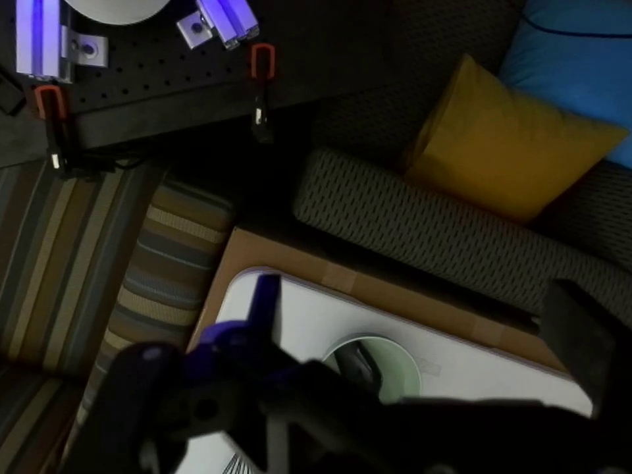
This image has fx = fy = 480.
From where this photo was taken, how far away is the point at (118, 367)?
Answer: Looks like 4.0 in.
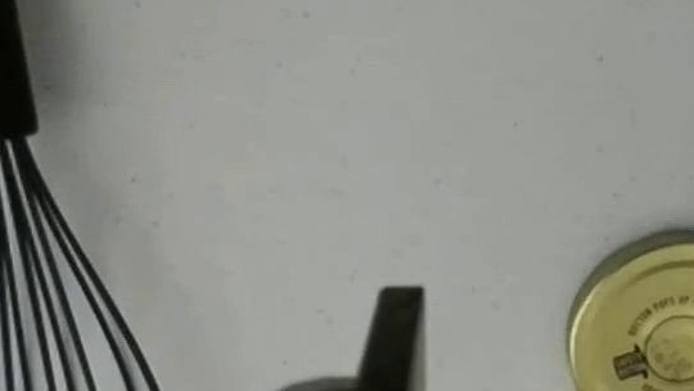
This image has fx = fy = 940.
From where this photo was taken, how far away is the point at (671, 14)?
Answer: Looks like 9.7 in.
